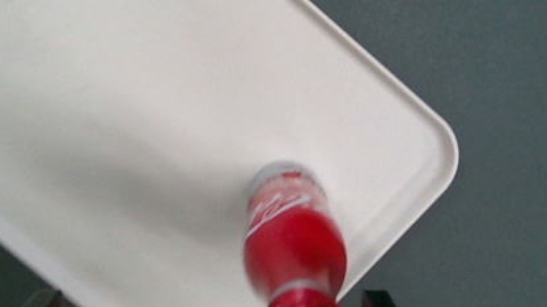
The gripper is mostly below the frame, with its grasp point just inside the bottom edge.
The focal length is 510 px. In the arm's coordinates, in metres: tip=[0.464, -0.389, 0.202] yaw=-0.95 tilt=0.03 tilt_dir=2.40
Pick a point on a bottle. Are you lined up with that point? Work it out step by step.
Bottle: at (295, 263)
Going straight down, the gripper lands at: (233, 168)
Gap right in the picture ≈ 0.030 m
Gap up in the picture ≈ -0.011 m
Picture right, in the arm's axes = (cos(yaw), sin(yaw)) = (cos(-0.95), sin(-0.95)) = (0.582, -0.813)
Picture up, in the arm's axes = (-sin(yaw), cos(yaw)) = (0.813, 0.582)
Move = gap right * picture right + gap up * picture up = 0.030 * (0.582, -0.813) + (-0.011) * (0.813, 0.582) = (0.009, -0.031) m
New position = tip + move = (0.464, -0.389) + (0.009, -0.031) = (0.473, -0.420) m
Length of the move = sqrt(0.009^2 + (-0.031)^2) = 0.032 m
Lined up (within 0.02 m)? 0.032 >= 0.02, so no
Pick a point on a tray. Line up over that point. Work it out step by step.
Tray: at (76, 73)
Going straight down, the gripper lands at: (233, 168)
Gap right in the picture ≈ -0.103 m
Gap up in the picture ≈ 0.065 m
Picture right, in the arm's axes = (cos(yaw), sin(yaw)) = (cos(-0.95), sin(-0.95)) = (0.582, -0.813)
Picture up, in the arm's axes = (-sin(yaw), cos(yaw)) = (0.813, 0.582)
Move = gap right * picture right + gap up * picture up = -0.103 * (0.582, -0.813) + 0.065 * (0.813, 0.582) = (-0.007, 0.122) m
New position = tip + move = (0.464, -0.389) + (-0.007, 0.122) = (0.457, -0.267) m
Length of the move = sqrt((-0.007)^2 + 0.122^2) = 0.122 m
Already lined up (within 0.02 m)? 0.122 >= 0.02, so no
